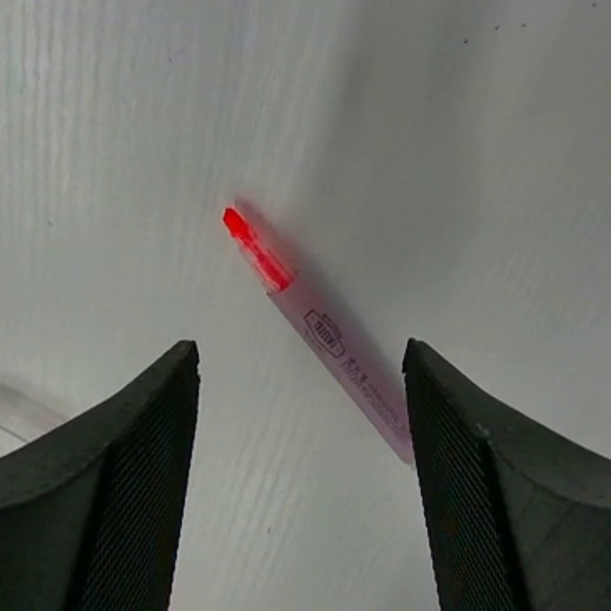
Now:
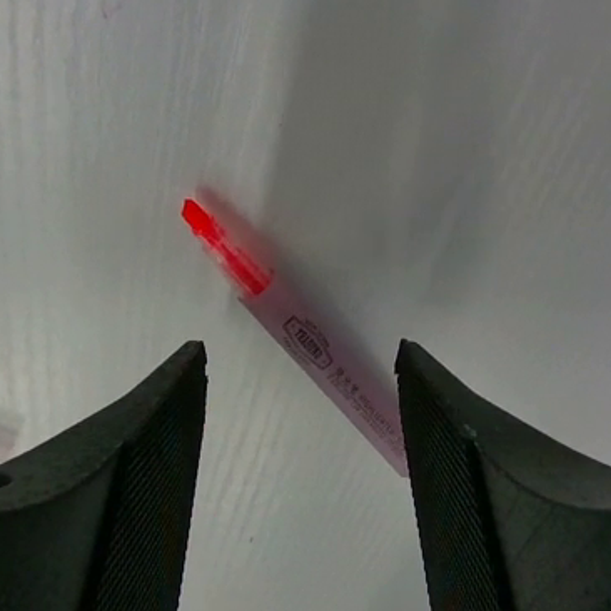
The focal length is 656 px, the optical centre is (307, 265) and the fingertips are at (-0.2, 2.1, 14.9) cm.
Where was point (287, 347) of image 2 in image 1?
[306, 337]
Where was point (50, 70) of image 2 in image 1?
[124, 101]
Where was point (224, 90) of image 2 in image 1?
[261, 119]
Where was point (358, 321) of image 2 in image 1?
[367, 315]
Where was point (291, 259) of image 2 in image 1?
[311, 260]
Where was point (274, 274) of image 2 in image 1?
[297, 273]
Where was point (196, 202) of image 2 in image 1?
[235, 210]
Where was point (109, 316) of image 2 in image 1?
[156, 308]
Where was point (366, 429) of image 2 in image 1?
[373, 416]
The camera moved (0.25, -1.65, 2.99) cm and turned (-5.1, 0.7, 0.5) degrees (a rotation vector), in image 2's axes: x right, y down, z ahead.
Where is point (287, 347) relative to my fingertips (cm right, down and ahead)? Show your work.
In image 1: (306, 337)
Lens distortion: small
With the camera's turn undone = (306, 337) rotated by (5.1, -0.7, -0.5) degrees = (298, 278)
Parallax in y = 278 - 347 = -69 px
Pixels from centre = 278 - 265 = 13 px
Depth = (focal length · move down - pixels from centre · move ahead) / parallax = (656 · (-1.65) - 13 · 2.99) / (-69) = (-1082.4 - 38.87) / (-69) = -1121.27 / (-69) = 16.3 cm
Right of the camera = (x - centre x) · depth / focal length = (287 - 307) · 16.3 / 656 = -0.5 cm
Down from the camera = (y - centre y) · depth / focal length = (347 - 265) · 16.3 / 656 = 2.0 cm
Offset = (right, down, depth) - fingertips = (-0.5, 2.0, 16.3) - (-0.2, 2.1, 14.9) = (-0.3, -0.1, 1.4) cm
Would the fingertips close on that exact spot? maybe
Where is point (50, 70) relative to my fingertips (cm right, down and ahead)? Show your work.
In image 1: (124, 101)
Lens distortion: small
With the camera's turn undone = (124, 101) rotated by (5.1, -0.7, -0.5) degrees = (109, 38)
Parallax in x = 109 - 50 = 59 px
Pixels from centre = 109 - 307 = -198 px
Depth = (focal length · move right - pixels from centre · move ahead) / parallax = (656 · 0.25 - (-198) · 2.99) / 59 = (164 - (-592.02)) / 59 = 756.02 / 59 = 12.8 cm
Right of the camera = (x - centre x) · depth / focal length = (50 - 307) · 12.8 / 656 = -5.0 cm
Down from the camera = (y - centre y) · depth / focal length = (70 - 265) · 12.8 / 656 = -3.8 cm
Offset = (right, down, depth) - fingertips = (-5.0, -3.8, 12.8) - (-0.2, 2.1, 14.9) = (-4.8, -5.9, -2.1) cm
Would the fingertips close on that exact spot? no
